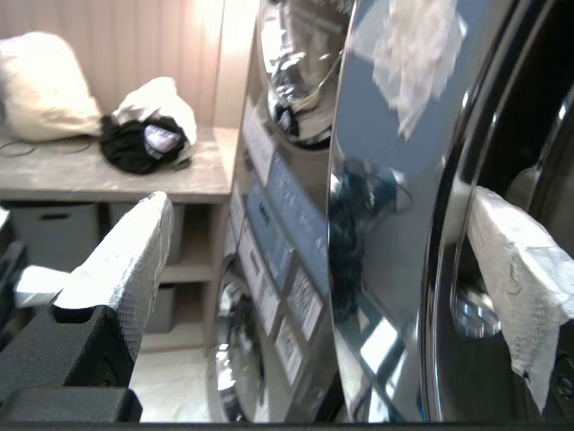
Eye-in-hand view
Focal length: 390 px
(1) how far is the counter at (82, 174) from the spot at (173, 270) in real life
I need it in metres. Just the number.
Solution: 0.50
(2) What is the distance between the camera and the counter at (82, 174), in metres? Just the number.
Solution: 1.16
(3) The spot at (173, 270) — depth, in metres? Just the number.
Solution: 1.48
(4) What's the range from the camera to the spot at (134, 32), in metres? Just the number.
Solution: 1.35
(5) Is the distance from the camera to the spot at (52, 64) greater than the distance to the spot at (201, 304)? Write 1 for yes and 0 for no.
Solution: 0
